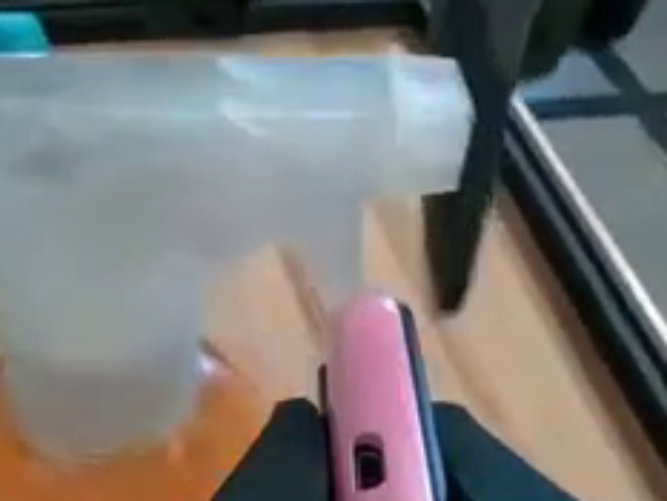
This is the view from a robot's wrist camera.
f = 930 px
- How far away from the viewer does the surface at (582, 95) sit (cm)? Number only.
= 197.6
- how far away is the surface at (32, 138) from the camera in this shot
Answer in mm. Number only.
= 121
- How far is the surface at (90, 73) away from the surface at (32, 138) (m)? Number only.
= 0.012
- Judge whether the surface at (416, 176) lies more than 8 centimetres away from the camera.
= Yep.
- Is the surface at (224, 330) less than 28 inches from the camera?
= Yep.
